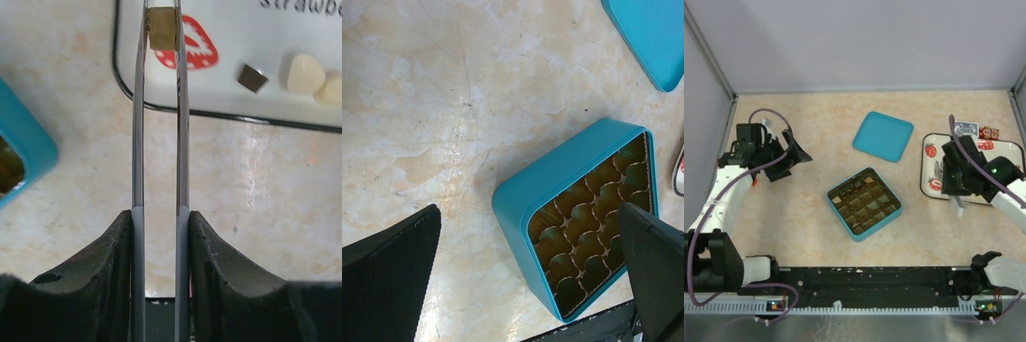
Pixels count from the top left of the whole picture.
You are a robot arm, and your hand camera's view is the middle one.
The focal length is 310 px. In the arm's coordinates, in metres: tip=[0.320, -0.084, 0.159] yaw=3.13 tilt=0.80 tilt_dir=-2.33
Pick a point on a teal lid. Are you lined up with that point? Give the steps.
Teal lid: pixel (664, 35)
Where the gripper would land if lowered vertically: (432, 149)
Gap right in the image ~ 0.298 m
Gap up in the image ~ 0.107 m
Image right, in the arm's axes = (cos(yaw), sin(yaw)) = (cos(3.13), sin(3.13)) = (-1.000, 0.012)
Image up, in the arm's axes = (-sin(yaw), cos(yaw)) = (-0.012, -1.000)
Move = gap right * image right + gap up * image up = 0.298 * (-1.000, 0.012) + 0.107 * (-0.012, -1.000) = (-0.299, -0.103) m
Goal = tip + move = (0.320, -0.084) + (-0.299, -0.103) = (0.021, -0.187) m
Distance to move = sqrt((-0.299)**2 + (-0.103)**2) = 0.316 m
Lined up (within 0.02 m)? 0.316 >= 0.02, so no
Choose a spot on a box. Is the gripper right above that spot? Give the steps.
Box: pixel (558, 171)
Where the gripper would land if lowered vertically: (432, 149)
Gap right in the image ~ 0.107 m
Gap up in the image ~ -0.029 m
Image right, in the arm's axes = (cos(yaw), sin(yaw)) = (cos(3.13), sin(3.13)) = (-1.000, 0.012)
Image up, in the arm's axes = (-sin(yaw), cos(yaw)) = (-0.012, -1.000)
Move = gap right * image right + gap up * image up = 0.107 * (-1.000, 0.012) + (-0.029) * (-0.012, -1.000) = (-0.107, 0.030) m
Goal = tip + move = (0.320, -0.084) + (-0.107, 0.030) = (0.213, -0.054) m
Distance to move = sqrt((-0.107)**2 + 0.030**2) = 0.111 m
Lined up (within 0.02 m)? 0.111 >= 0.02, so no
